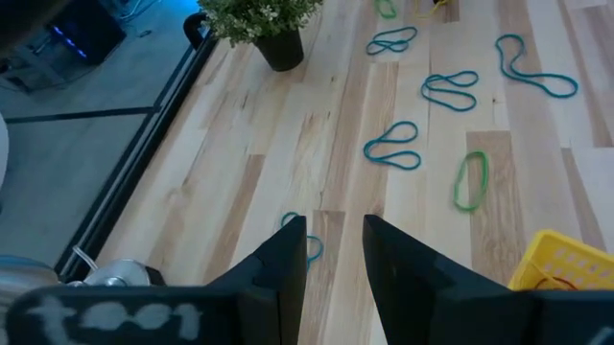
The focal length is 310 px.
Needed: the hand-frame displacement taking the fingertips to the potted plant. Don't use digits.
seven centimetres to the left; eleven centimetres up; thirty-seven centimetres forward
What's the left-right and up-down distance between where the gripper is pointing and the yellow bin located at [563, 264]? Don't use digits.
nineteen centimetres to the right; ten centimetres down
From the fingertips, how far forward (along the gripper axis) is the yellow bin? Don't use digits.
eleven centimetres
